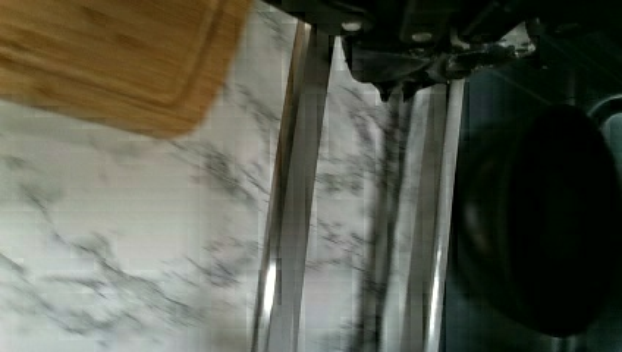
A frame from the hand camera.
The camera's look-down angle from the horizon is 57 degrees.
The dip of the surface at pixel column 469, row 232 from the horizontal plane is 74 degrees.
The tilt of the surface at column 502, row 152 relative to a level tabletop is 77 degrees.
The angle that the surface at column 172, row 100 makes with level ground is 0 degrees.
